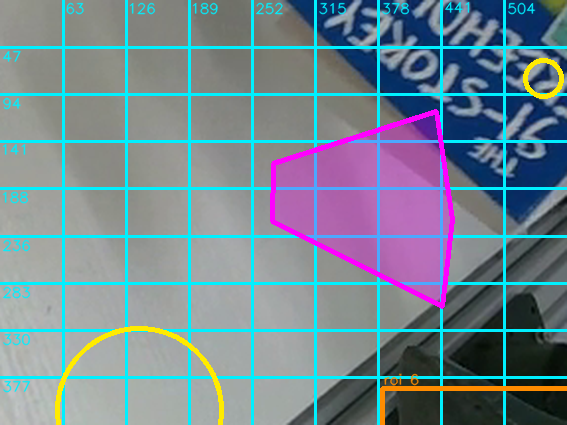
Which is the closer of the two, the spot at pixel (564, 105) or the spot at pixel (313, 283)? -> the spot at pixel (564, 105)
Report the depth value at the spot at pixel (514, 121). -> 30.3cm
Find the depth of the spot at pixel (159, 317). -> 39.7cm
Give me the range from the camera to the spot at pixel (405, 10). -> 30.7cm
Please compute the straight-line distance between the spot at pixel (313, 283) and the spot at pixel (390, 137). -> 19.0cm
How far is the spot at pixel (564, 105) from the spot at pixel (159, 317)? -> 21.3cm
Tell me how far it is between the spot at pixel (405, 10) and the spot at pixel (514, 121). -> 5.8cm
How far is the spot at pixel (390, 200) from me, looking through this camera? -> 55.3cm
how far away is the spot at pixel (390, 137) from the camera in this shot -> 31.1cm
